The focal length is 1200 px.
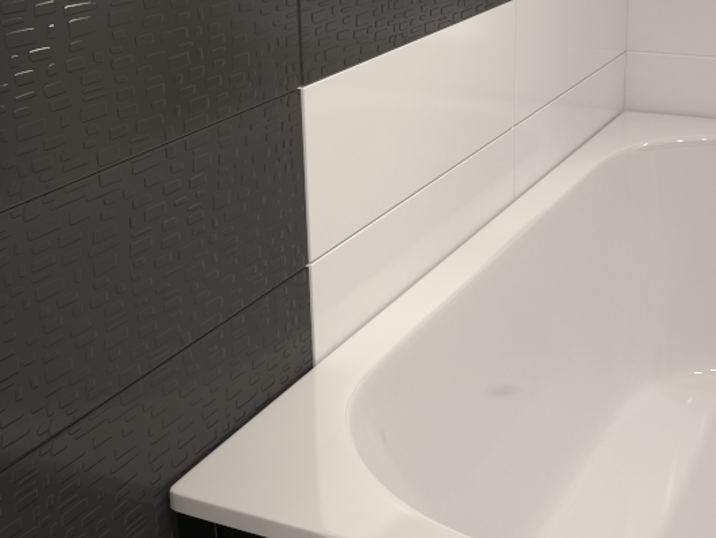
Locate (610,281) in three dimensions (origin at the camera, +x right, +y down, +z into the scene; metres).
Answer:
(0.64, 0.03, 3.00)

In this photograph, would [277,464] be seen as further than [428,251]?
No

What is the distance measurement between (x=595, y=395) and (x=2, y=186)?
6.45 ft

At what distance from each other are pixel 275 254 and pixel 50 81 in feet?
1.81

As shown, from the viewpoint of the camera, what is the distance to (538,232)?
255 centimetres

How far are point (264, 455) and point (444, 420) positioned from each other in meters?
0.56

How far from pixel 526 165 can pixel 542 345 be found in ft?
1.36

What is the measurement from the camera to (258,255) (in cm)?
172

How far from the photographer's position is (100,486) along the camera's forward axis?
1.47m

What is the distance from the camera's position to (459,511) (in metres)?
2.22

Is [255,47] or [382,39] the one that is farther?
[382,39]

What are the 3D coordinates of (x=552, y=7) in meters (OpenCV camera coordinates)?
(0.45, -0.60, 2.70)

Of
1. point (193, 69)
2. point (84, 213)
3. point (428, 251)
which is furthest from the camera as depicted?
point (428, 251)

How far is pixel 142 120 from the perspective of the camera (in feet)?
4.70

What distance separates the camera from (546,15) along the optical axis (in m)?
2.68

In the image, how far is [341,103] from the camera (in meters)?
1.87

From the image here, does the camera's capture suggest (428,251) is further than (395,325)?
Yes

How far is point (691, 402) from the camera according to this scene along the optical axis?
309 cm

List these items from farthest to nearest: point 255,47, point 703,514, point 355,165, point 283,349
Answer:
1. point 703,514
2. point 355,165
3. point 283,349
4. point 255,47

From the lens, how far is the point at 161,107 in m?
1.46

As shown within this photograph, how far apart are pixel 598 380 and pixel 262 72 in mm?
1578

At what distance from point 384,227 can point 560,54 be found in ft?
3.12

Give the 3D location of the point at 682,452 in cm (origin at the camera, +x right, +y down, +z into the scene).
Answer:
(77, 44, 286)
